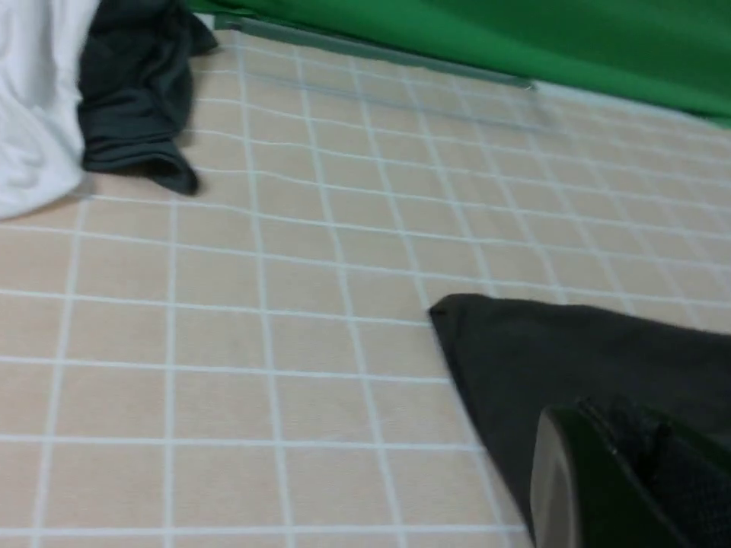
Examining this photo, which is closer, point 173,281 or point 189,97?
point 173,281

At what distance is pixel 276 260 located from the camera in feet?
1.353

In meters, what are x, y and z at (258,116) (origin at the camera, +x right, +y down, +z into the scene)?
(-0.082, -0.121, 0.526)

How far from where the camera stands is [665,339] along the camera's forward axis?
1.372ft

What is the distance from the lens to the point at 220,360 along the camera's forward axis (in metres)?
0.349

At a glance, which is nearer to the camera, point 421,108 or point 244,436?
point 244,436

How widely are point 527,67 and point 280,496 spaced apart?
0.489m

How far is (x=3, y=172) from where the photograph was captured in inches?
15.26

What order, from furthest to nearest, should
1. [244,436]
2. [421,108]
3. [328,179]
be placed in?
[421,108]
[328,179]
[244,436]

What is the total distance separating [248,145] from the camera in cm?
49.4

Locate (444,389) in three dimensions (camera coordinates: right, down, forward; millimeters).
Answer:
(41, 61, 364)

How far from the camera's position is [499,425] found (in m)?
0.349

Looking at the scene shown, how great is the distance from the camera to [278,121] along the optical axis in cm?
52.6

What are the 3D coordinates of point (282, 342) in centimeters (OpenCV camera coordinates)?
(-4.5, 3.7, 36.6)

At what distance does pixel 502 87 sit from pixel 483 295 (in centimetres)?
29.9

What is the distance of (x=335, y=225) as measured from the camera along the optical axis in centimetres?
44.8

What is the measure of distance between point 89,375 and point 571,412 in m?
0.274

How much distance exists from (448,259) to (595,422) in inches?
13.44

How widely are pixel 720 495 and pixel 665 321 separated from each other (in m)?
0.379

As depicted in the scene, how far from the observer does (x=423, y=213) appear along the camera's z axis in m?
0.477

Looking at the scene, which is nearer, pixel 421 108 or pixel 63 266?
pixel 63 266

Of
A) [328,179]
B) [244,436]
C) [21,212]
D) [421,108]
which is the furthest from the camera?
[421,108]
